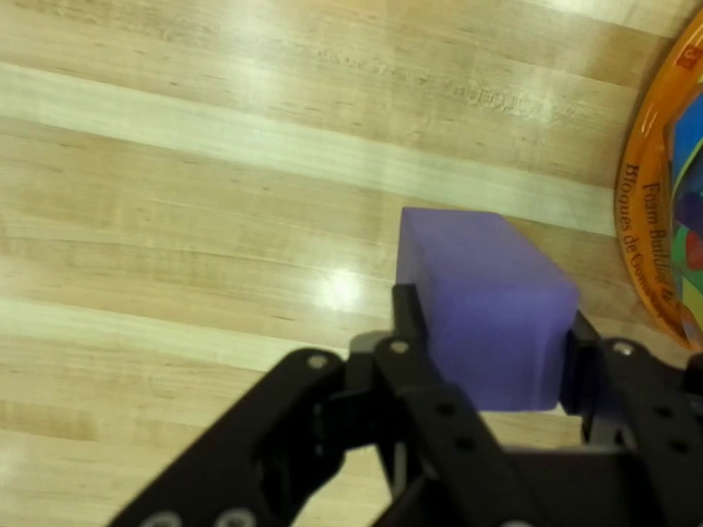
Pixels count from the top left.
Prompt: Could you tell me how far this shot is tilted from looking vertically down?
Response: 26°

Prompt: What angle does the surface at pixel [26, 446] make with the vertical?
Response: 90°

